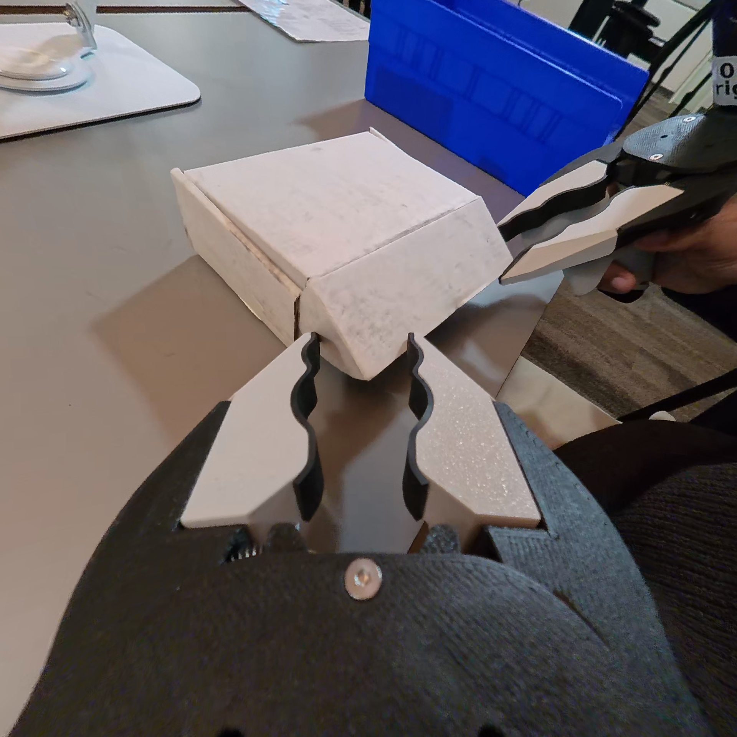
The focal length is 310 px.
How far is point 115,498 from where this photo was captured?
0.13 meters

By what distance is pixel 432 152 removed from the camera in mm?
364

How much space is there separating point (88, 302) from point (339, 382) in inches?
5.81

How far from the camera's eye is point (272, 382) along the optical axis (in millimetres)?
101

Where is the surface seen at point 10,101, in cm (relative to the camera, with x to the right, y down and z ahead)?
(-27.4, -20.4, 23.6)

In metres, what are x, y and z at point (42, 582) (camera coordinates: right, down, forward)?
(-0.120, 0.079, 0.114)

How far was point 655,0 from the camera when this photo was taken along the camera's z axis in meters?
4.26

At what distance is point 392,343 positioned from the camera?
150mm

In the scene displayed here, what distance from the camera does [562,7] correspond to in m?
4.62

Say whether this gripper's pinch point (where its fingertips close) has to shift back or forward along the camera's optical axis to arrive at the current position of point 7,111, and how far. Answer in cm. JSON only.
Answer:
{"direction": "forward", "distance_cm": 7.6}

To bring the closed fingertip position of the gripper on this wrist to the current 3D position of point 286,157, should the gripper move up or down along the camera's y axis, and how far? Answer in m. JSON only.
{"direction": "up", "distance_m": 0.115}

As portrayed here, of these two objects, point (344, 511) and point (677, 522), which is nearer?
point (344, 511)

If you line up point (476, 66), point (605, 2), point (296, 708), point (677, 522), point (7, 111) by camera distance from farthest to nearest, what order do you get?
1. point (605, 2)
2. point (476, 66)
3. point (7, 111)
4. point (677, 522)
5. point (296, 708)

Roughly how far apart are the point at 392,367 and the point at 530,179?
1.005 feet

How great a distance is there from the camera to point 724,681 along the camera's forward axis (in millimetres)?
127

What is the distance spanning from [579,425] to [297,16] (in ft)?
2.37

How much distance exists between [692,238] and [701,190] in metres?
0.04

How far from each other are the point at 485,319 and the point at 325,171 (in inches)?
6.00

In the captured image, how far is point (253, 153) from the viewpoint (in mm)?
282

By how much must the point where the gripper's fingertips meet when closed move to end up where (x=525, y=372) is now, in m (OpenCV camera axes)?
(0.172, 0.018, 0.186)

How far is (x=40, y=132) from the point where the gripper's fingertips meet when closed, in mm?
306

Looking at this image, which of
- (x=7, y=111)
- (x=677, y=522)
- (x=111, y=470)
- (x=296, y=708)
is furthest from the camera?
(x=7, y=111)

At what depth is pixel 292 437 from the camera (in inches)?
3.19

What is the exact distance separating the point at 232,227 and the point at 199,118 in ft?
0.76

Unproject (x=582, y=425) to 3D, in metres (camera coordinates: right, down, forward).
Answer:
(0.215, 0.057, 0.310)

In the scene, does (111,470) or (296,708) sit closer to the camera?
(296,708)

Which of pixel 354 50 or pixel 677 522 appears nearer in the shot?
pixel 677 522
